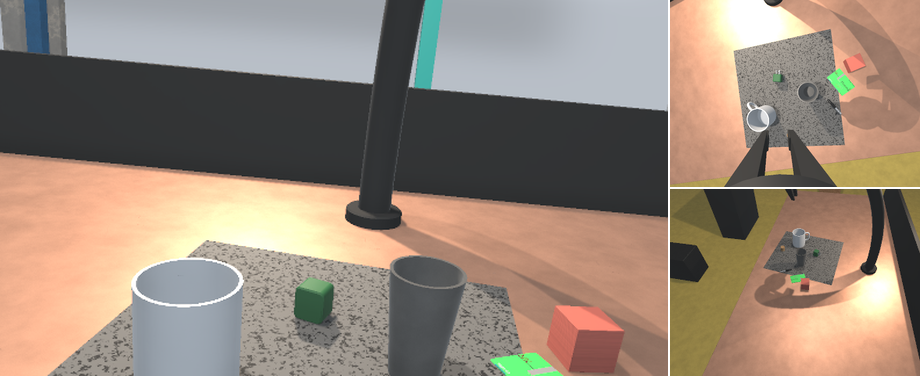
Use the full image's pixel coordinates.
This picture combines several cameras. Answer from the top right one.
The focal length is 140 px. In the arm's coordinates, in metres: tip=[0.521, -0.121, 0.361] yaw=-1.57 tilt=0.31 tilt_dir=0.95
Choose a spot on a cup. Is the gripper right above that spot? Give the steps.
Cup: pixel (807, 92)
Where the gripper would land: (803, 103)
Gap right in the image ≈ 0.019 m
Gap up in the image ≈ 0.043 m
Image right, in the arm's axes = (cos(yaw), sin(yaw)) = (cos(-1.57), sin(-1.57)) = (0.001, -1.000)
Image up, in the arm's axes = (-sin(yaw), cos(yaw)) = (1.000, 0.001)
Move = gap right * image right + gap up * image up = 0.019 * (0.001, -1.000) + 0.043 * (1.000, 0.001) = (0.043, -0.019) m
New position = tip + move = (0.521, -0.121) + (0.043, -0.019) = (0.564, -0.140) m
Length of the move = sqrt(0.043^2 + (-0.019)^2) = 0.047 m
Lined up (within 0.02 m)? 0.047 >= 0.02, so no
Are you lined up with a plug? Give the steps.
Plug: pixel (834, 105)
Where the gripper would land: (803, 103)
Gap right in the image ≈ 0.111 m
Gap up in the image ≈ -0.009 m
Image right, in the arm's axes = (cos(yaw), sin(yaw)) = (cos(-1.57), sin(-1.57)) = (0.001, -1.000)
Image up, in the arm's axes = (-sin(yaw), cos(yaw)) = (1.000, 0.001)
Move = gap right * image right + gap up * image up = 0.111 * (0.001, -1.000) + (-0.009) * (1.000, 0.001) = (-0.009, -0.111) m
New position = tip + move = (0.521, -0.121) + (-0.009, -0.111) = (0.512, -0.232) m
Length of the move = sqrt((-0.009)^2 + (-0.111)^2) = 0.111 m
Lined up (within 0.02 m)? 0.111 >= 0.02, so no
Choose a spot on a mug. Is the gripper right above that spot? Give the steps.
Mug: pixel (760, 117)
Where the gripper would land: (803, 103)
Gap right in the image ≈ -0.176 m
Gap up in the image ≈ -0.057 m
Image right, in the arm's axes = (cos(yaw), sin(yaw)) = (cos(-1.57), sin(-1.57)) = (0.001, -1.000)
Image up, in the arm's axes = (-sin(yaw), cos(yaw)) = (1.000, 0.001)
Move = gap right * image right + gap up * image up = -0.176 * (0.001, -1.000) + (-0.057) * (1.000, 0.001) = (-0.057, 0.176) m
New position = tip + move = (0.521, -0.121) + (-0.057, 0.176) = (0.464, 0.055) m
Length of the move = sqrt((-0.057)^2 + 0.176^2) = 0.185 m
Lined up (within 0.02 m)? 0.185 >= 0.02, so no
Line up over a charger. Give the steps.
Charger: pixel (777, 77)
Where the gripper would land: (803, 103)
Gap right in the image ≈ -0.088 m
Gap up in the image ≈ 0.102 m
Image right, in the arm's axes = (cos(yaw), sin(yaw)) = (cos(-1.57), sin(-1.57)) = (0.001, -1.000)
Image up, in the arm's axes = (-sin(yaw), cos(yaw)) = (1.000, 0.001)
Move = gap right * image right + gap up * image up = -0.088 * (0.001, -1.000) + 0.102 * (1.000, 0.001) = (0.102, 0.088) m
New position = tip + move = (0.521, -0.121) + (0.102, 0.088) = (0.623, -0.033) m
Length of the move = sqrt(0.102^2 + 0.088^2) = 0.135 m
Already lined up (within 0.02 m)? 0.135 >= 0.02, so no
